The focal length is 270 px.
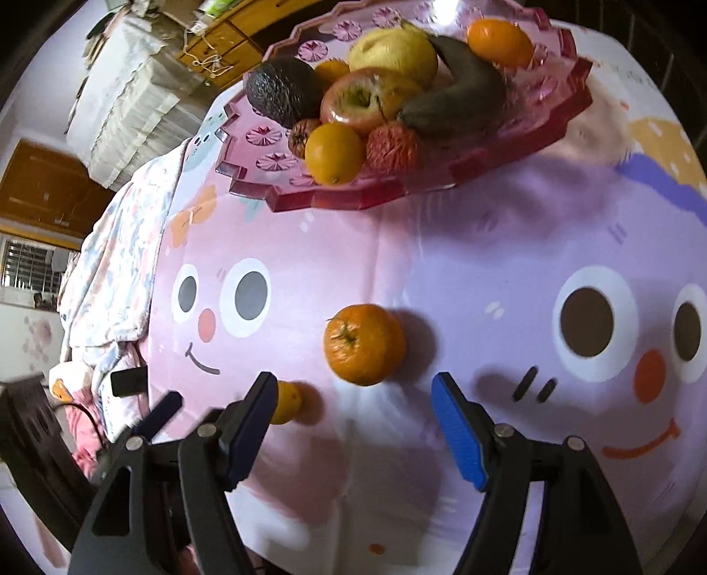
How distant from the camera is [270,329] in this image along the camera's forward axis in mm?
202

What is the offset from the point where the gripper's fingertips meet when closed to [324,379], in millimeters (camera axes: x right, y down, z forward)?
(-21, 14, 48)

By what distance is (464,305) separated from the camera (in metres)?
0.14

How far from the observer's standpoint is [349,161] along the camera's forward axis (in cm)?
11.5

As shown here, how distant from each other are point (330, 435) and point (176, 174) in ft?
2.52

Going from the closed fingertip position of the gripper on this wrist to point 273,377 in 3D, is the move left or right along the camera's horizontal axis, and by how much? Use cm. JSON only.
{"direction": "left", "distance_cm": 3.7}

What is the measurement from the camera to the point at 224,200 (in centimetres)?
25.5

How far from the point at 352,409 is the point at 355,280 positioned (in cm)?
8.4

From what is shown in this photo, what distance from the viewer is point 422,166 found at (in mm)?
109

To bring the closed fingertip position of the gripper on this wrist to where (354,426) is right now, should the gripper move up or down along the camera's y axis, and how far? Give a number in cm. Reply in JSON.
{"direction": "down", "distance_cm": 4.3}

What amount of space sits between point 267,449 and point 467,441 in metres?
0.18

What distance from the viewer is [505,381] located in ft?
0.42

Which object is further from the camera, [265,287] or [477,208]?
[265,287]

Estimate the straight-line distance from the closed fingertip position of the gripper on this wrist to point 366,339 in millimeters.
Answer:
20

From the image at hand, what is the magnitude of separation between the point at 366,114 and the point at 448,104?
1.71 inches

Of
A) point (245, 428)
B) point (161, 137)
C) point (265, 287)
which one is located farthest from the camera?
point (161, 137)

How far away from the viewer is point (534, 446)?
0.07m

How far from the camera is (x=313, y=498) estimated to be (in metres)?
0.17

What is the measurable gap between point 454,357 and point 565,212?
0.12m

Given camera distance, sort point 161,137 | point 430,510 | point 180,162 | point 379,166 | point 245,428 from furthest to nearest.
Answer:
point 161,137 > point 180,162 > point 430,510 > point 379,166 > point 245,428

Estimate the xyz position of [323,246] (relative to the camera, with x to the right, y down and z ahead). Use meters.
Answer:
(-0.022, -0.042, 0.190)

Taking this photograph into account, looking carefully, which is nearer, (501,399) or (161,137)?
(501,399)

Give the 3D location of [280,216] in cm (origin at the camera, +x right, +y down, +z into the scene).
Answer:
(-6.2, -7.4, 21.3)

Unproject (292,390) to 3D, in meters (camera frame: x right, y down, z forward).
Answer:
(-0.041, 0.057, 0.171)

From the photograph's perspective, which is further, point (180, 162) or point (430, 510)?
point (180, 162)

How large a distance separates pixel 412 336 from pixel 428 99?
0.434ft

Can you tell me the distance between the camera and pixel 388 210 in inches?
6.78
